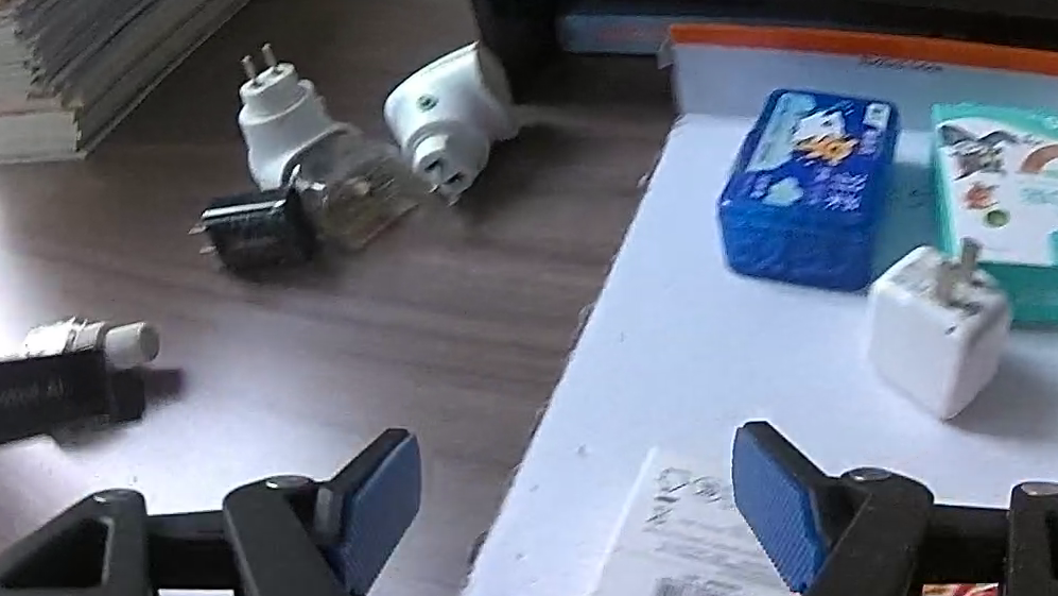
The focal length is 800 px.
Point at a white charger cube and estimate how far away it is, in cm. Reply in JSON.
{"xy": [940, 346], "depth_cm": 21.6}
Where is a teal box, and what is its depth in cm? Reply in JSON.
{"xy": [1030, 214], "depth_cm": 25.2}
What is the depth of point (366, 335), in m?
0.32
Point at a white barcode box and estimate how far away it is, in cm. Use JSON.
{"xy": [696, 554], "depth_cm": 19.1}
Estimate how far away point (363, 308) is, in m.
0.33
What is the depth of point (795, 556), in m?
0.10
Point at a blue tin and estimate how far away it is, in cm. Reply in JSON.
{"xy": [813, 187], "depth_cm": 28.1}
